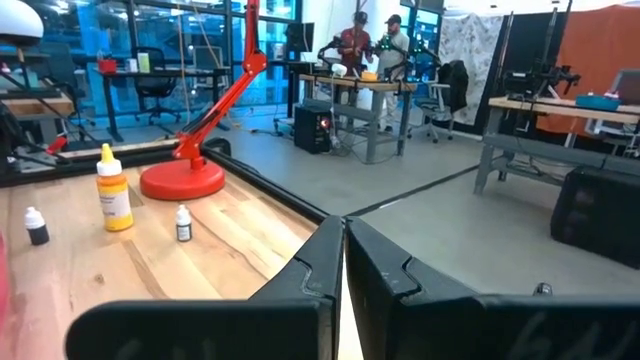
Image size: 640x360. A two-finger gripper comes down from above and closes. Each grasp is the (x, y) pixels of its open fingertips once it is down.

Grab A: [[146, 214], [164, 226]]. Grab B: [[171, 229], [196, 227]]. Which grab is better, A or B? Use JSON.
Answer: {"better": "B", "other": "misses"}

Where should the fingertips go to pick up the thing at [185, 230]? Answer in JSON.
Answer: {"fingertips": [[168, 231], [199, 227]]}

